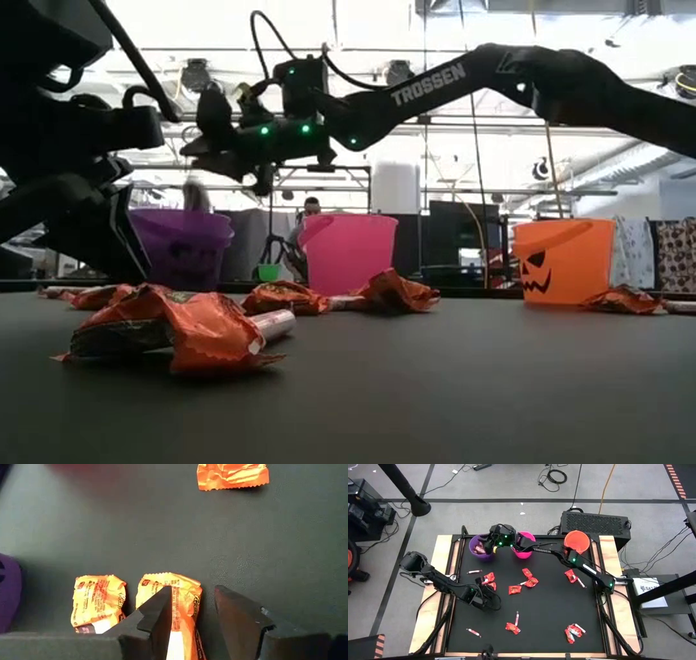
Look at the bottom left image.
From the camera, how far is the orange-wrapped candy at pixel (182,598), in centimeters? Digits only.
12.1
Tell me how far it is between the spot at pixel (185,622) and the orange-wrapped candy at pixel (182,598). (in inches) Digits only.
0.6
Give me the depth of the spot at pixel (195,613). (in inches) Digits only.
4.7
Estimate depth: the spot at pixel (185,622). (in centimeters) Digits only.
11.6
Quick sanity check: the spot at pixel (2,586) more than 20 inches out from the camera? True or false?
False.
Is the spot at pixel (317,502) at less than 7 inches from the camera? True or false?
True.
